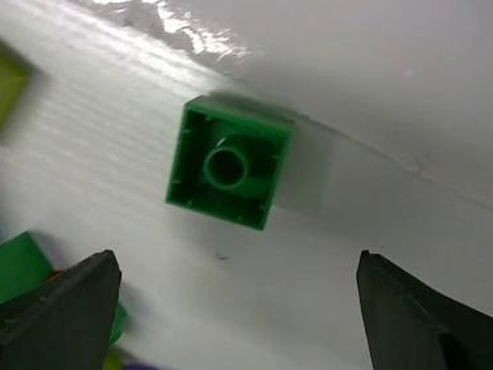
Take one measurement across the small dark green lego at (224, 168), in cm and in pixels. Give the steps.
Real size ≈ 3.4 cm
Edges: (210, 215), (242, 108)
Size in pixels = √((242 - 210)² + (215 - 108)²) = 112 px
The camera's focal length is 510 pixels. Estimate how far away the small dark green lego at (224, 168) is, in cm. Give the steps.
Distance from the camera = focal length × real size / size in pixels = 510 × 3.4 / 112 = 15.5 cm
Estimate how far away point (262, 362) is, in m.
0.197
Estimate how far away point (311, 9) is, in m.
0.145
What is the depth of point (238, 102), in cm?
16.1
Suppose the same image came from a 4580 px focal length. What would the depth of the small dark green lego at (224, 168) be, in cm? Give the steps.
Distance from the camera = focal length × real size / size in pixels = 4580 × 3.4 / 112 = 139.0 cm
